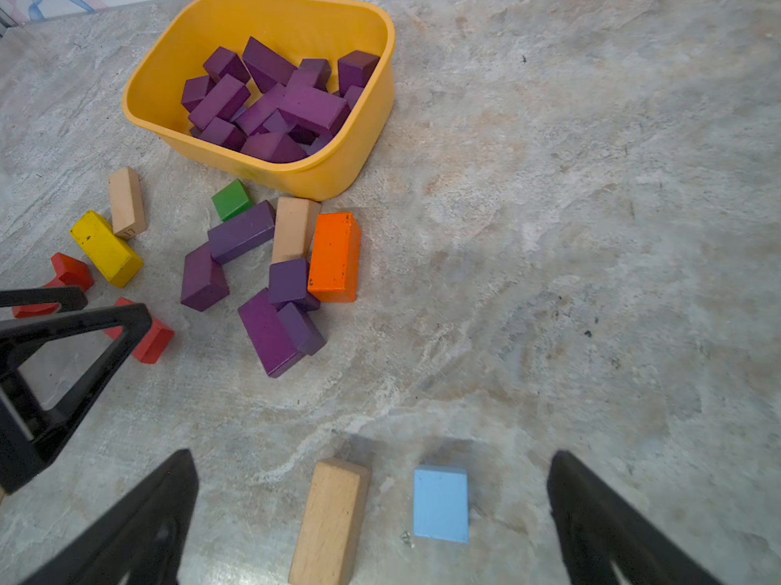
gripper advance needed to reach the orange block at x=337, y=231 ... 21 cm.
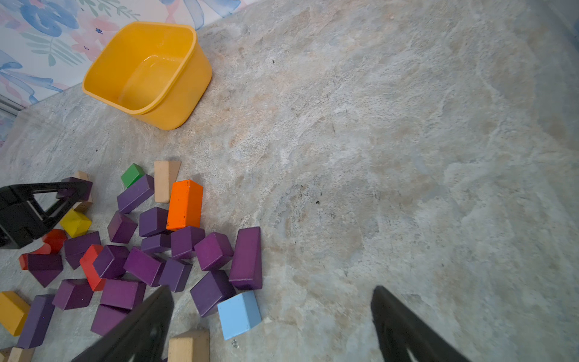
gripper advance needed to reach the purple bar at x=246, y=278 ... 10 cm.
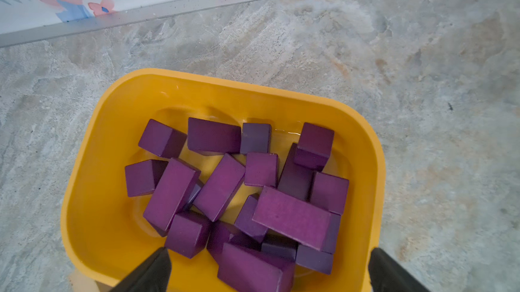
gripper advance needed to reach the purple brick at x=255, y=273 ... 3 cm.
